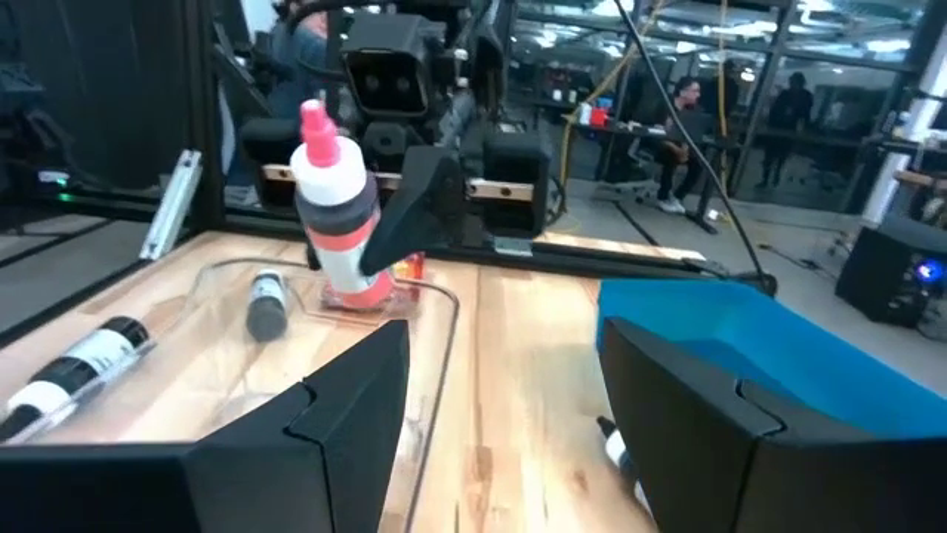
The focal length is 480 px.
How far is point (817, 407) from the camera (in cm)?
43.2
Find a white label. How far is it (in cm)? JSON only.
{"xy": [104, 348], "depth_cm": 33.9}
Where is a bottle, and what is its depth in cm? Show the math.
Location: (336, 191)
Edges: (299, 212), (377, 198)
Apparent size = √((377 − 299)² + (212 − 198)²) = 79 px
True size ≈ 3.3 cm
Depth = focal length × true size / apparent size = 480 × 3.3 / 79 = 20.1 cm
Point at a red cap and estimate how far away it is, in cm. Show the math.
Location: (320, 132)
Edges: (315, 99), (323, 166)
Apparent size = √((323 − 315)² + (166 − 99)²) = 67 px
True size ≈ 2.5 cm
Depth = focal length × true size / apparent size = 480 × 2.5 / 67 = 17.9 cm
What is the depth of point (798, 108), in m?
4.169
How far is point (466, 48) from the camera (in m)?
0.293
